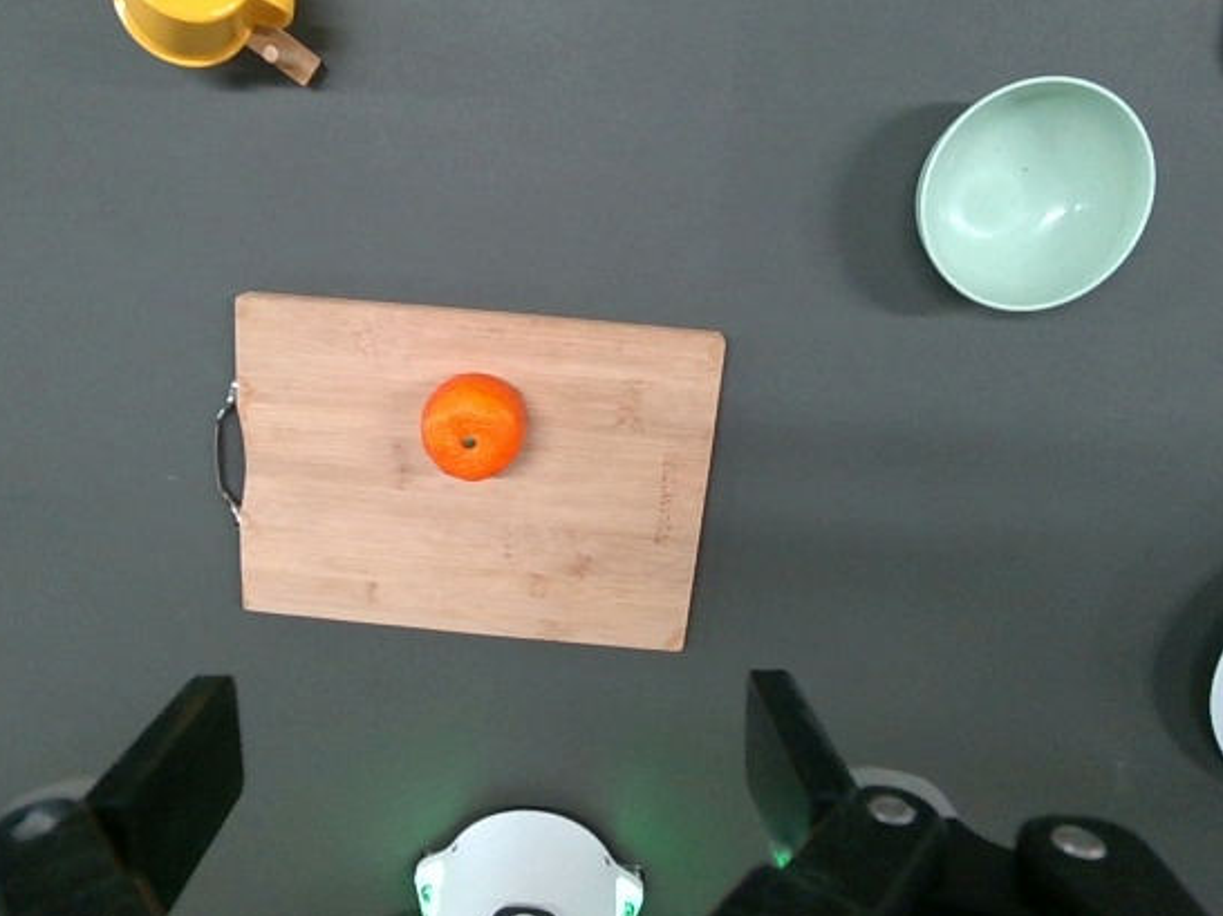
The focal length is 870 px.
Which of the orange located at (471, 419) or the mint-green bowl located at (1040, 180) would be the wrong answer to 'which is smaller in real life?'
[a] the orange
[b] the mint-green bowl
Answer: [b]
In a selfie-style mirrored version of this photo, is the mint-green bowl located at (1040, 180) on the right side?
[a] yes
[b] no
Answer: [b]
